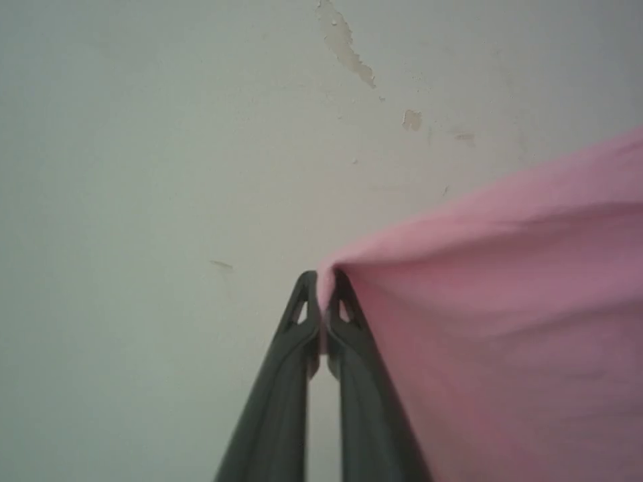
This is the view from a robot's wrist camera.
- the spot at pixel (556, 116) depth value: 25.2 centimetres
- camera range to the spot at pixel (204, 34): 24.9 centimetres
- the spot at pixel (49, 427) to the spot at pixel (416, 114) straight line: 34.5 centimetres
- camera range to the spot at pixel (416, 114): 24.0 centimetres
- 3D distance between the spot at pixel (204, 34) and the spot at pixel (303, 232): 17.2 centimetres
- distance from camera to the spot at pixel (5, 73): 23.2 centimetres
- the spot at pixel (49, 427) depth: 23.0 centimetres
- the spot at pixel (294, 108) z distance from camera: 23.2 centimetres
